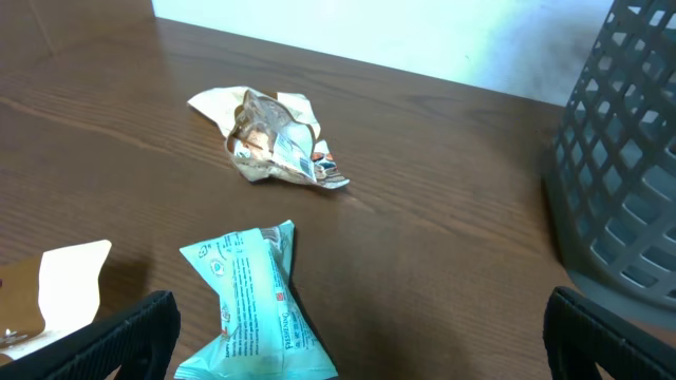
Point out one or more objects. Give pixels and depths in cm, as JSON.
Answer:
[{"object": "teal snack pack", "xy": [259, 307], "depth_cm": 20.3}]

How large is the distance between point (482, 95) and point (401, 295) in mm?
411

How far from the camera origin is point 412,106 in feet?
1.630

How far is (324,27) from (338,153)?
1.013 ft

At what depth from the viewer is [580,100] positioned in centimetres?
31.7

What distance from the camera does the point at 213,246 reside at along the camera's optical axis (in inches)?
9.20

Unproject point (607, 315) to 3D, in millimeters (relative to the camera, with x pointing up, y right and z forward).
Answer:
(-27, 57, 73)

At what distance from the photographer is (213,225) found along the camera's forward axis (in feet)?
0.975

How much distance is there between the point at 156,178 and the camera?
13.07 inches

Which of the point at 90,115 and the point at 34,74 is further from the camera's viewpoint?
the point at 34,74

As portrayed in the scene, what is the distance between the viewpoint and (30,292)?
206 mm

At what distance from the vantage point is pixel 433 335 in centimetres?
24.5

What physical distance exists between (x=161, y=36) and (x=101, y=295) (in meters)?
0.507

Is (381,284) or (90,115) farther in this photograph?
(90,115)

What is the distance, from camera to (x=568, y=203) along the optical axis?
0.303 m

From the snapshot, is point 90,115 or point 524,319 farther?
point 90,115

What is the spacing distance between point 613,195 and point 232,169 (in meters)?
0.323

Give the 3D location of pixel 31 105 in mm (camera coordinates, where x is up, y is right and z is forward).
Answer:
(101, -366, 401)
